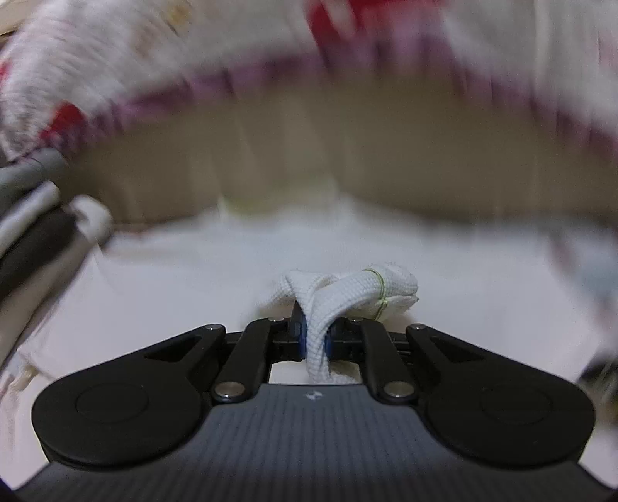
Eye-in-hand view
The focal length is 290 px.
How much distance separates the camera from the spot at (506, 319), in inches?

10.2 in.

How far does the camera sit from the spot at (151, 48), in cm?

26.5 cm.

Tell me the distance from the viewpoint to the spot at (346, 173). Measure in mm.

339 mm.

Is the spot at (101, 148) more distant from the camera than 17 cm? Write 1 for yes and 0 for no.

1

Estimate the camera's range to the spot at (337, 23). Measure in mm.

235 mm.

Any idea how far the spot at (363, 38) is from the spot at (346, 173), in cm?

16.4 cm.

